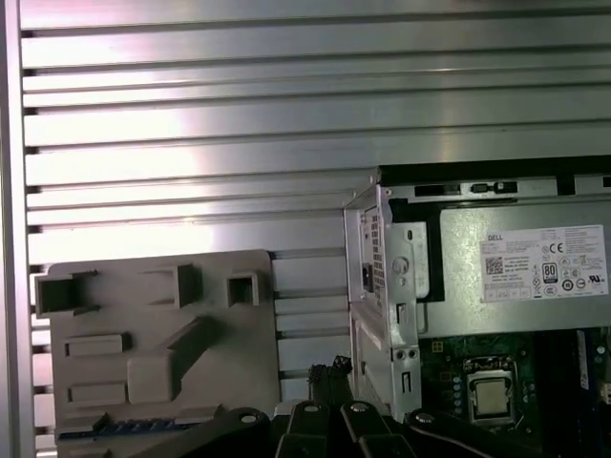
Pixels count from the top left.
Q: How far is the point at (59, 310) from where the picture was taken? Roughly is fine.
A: around 34cm
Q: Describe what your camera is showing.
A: My camera looks down on a ribbed metal work surface with an open desktop computer on the right, a grey fixture with raised holders at the lower left, and my black gripper at the bottom edge.
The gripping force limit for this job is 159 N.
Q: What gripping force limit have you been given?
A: 159 N
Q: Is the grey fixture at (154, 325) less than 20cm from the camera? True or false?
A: false
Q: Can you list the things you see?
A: I see an open Dell computer case with a power supply and a green circuit board, a grey fixture with raised holders, a ribbed metal surface, and black gripper parts.
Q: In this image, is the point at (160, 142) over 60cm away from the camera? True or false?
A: false
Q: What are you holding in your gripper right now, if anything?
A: Nothing that I can see
